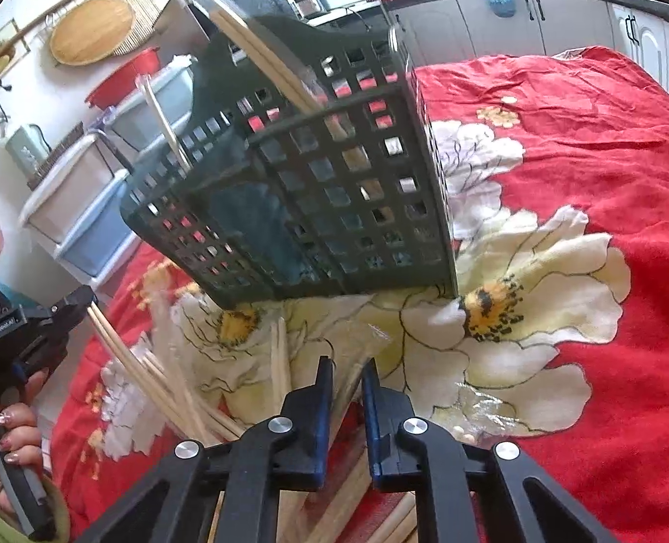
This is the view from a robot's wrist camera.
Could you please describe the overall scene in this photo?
A gripper with two dark jaws reaches over a surface covered by a floral cloth, where several chopstick-like sticks are lying, some with clear wrapping. A perforated utensil basket holding a few more sticks stands behind them, and a hand with another gripper is at the left edge. Cabinets and stacked plastic bins can be seen in the background.

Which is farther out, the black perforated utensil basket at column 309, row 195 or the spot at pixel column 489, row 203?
spot at pixel column 489, row 203

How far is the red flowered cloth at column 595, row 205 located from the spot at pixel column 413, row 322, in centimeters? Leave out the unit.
13.5

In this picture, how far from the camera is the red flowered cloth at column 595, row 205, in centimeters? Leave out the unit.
12.5

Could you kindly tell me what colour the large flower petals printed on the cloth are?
Cream or pale yellow, and white.

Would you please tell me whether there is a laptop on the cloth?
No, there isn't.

